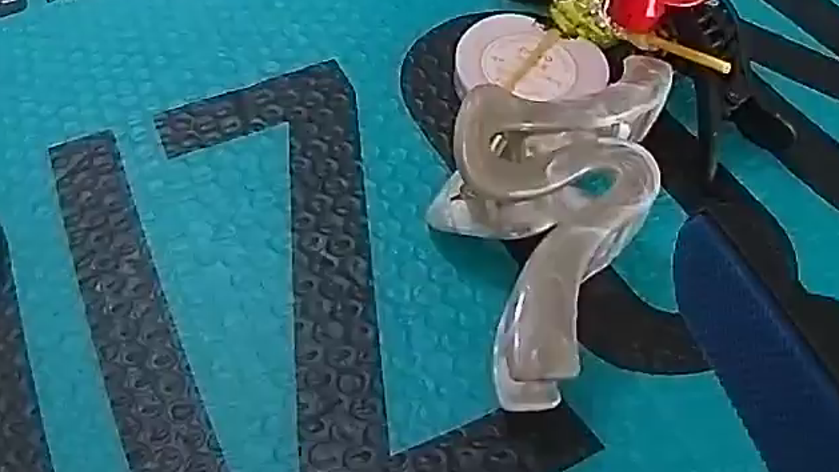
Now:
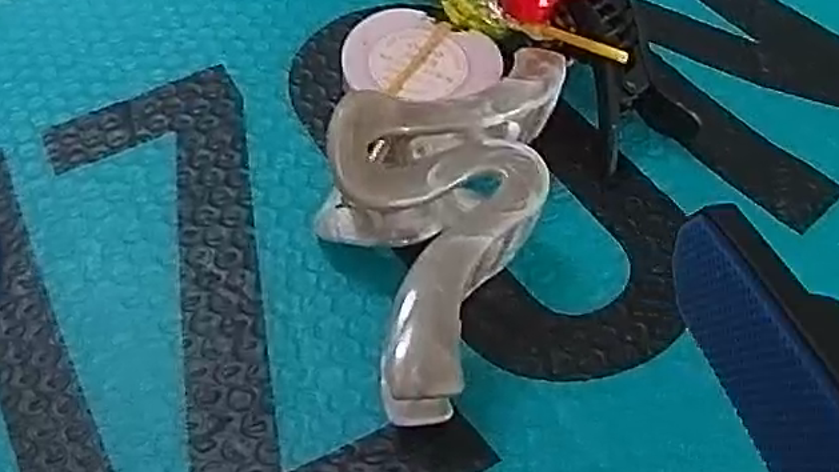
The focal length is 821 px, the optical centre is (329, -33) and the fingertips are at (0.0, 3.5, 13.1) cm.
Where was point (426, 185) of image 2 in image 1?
[545, 178]
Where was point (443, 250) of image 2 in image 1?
[561, 240]
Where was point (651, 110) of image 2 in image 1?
[748, 121]
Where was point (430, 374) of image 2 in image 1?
[548, 358]
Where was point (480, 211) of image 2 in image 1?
[591, 208]
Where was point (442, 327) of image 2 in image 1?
[560, 314]
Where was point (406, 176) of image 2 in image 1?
[522, 171]
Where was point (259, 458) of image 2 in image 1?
[368, 440]
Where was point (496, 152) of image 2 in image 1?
[611, 150]
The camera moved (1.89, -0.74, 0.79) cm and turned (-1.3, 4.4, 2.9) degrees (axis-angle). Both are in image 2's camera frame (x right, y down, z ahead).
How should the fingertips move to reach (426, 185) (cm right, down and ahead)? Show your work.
In image 1: (545, 178)
Lens distortion: too large to triangulate
Depth by eye ≈ 20.7 cm
Right of the camera ≈ 2.5 cm
Down from the camera ≈ 5.7 cm
From the fingertips = (right, down, depth) - fingertips = (2.5, 5.7, 20.7) - (0.0, 3.5, 13.1) = (2.5, 2.2, 7.6) cm
Would the fingertips close on that exact spot? no
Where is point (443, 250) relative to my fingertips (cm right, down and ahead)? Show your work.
In image 1: (561, 240)
Lens distortion: too large to triangulate
Depth by eye ≈ 18.8 cm
Right of the camera ≈ 2.8 cm
Down from the camera ≈ 6.8 cm
From the fingertips = (right, down, depth) - fingertips = (2.8, 6.8, 18.8) - (0.0, 3.5, 13.1) = (2.8, 3.3, 5.7) cm
Would the fingertips close on that exact spot? no
